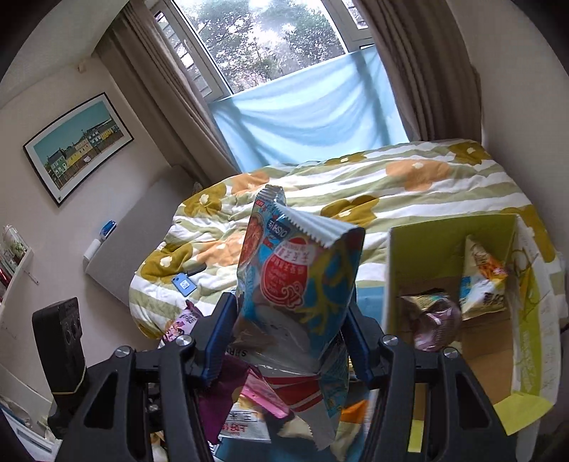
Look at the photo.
Please tell me the depth of the point at (x=261, y=113) as seen from the camera. Roughly is fine.
130 cm from the camera.
What's the depth of the point at (x=119, y=354) in this frame? Roughly is fine.
I'd say 6 cm.
How far away does the point at (x=185, y=183) sit from the point where this was shot? Roughly is fine.
I'd say 150 cm.
Need depth of the point at (x=260, y=367) from the camera. Roughly is fine.
I'd say 10 cm.
Camera distance of the point at (x=238, y=371)? Roughly is fine.
It's roughly 11 cm from the lens.
What depth does the camera see the point at (x=308, y=230) at? Roughly is fine.
I'd say 9 cm.
How far is the point at (x=271, y=323) from me, looking through this camera? Roughly is fine.
Maybe 10 cm.
